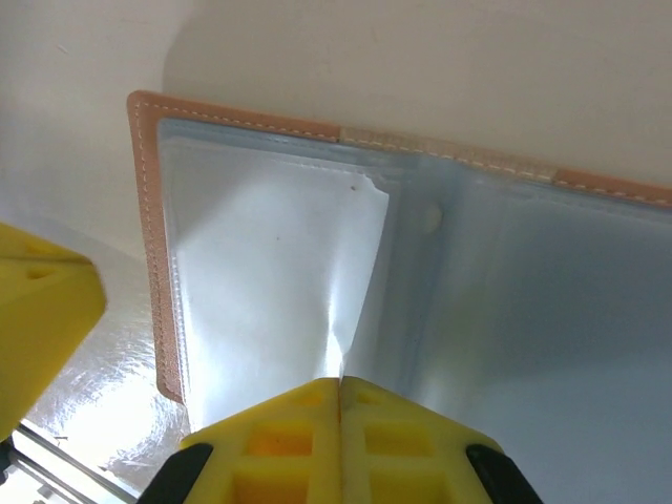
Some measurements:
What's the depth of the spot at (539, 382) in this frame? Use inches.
3.7 in.
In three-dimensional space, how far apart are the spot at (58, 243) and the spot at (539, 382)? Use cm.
16.2 cm.
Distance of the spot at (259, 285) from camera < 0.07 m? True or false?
False.
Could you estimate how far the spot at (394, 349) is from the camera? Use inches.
4.2 in.
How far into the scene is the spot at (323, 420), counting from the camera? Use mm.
71 mm.
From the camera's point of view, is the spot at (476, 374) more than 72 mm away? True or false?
True.
